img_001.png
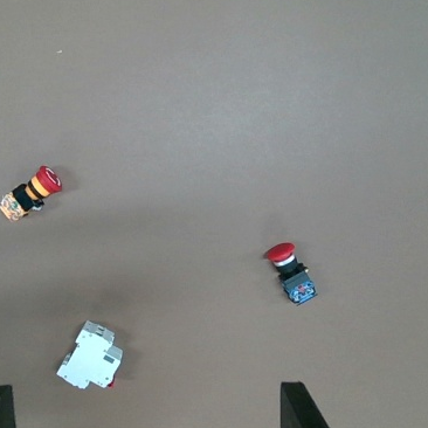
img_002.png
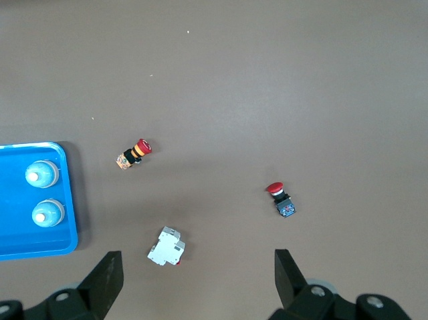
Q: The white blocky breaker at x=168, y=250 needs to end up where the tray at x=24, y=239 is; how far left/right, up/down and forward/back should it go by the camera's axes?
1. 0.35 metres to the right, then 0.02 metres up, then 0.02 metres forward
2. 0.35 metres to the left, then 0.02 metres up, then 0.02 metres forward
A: 2. 0.35 metres to the left, then 0.02 metres up, then 0.02 metres forward
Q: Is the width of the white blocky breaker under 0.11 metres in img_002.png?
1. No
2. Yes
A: 2. Yes
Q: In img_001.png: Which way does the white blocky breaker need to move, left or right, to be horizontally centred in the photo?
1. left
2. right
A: 2. right
